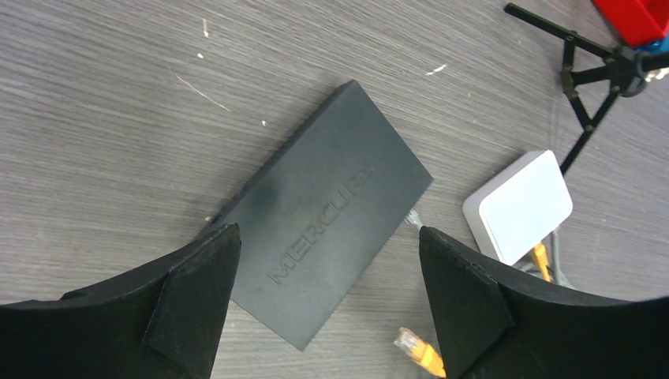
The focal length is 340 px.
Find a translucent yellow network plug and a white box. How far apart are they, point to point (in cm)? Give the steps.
Translucent yellow network plug: pixel (419, 350), depth ≈ 21.5 cm
White box: pixel (519, 207), depth ≈ 30.8 cm
Offset across the image ≈ 14.4 cm
Depth offset = 30.8 - 21.5 = 9.3 cm
Straight-line distance = sqrt(offset across the image^2 + depth offset^2) = sqrt(14.4^2 + 9.3^2) = 17.1 cm
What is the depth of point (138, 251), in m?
0.201
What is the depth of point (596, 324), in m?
0.048
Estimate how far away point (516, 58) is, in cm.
33.3
